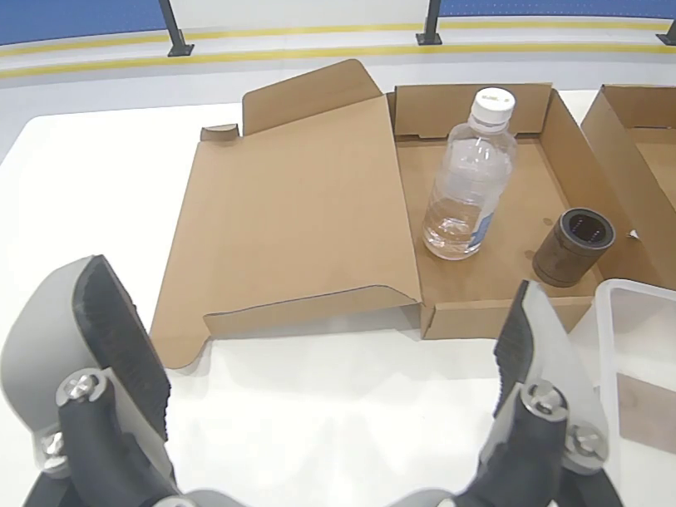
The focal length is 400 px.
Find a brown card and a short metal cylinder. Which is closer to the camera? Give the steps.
Brown card: pixel (644, 401), depth ~ 34.3 cm
Short metal cylinder: pixel (581, 233), depth ~ 38.7 cm
Comparison: 34.3 < 38.7
Answer: brown card
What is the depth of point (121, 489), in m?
0.069
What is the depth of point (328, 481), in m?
0.325
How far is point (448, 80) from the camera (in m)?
2.006
